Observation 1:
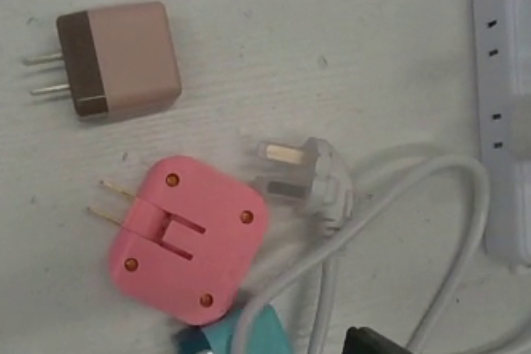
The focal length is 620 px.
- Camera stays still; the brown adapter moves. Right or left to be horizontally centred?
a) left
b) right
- b
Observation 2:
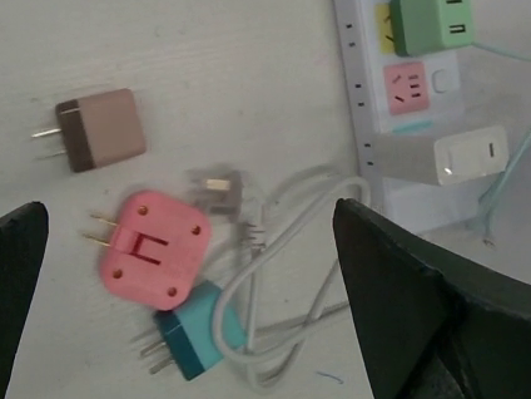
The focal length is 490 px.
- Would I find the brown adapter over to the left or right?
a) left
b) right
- a
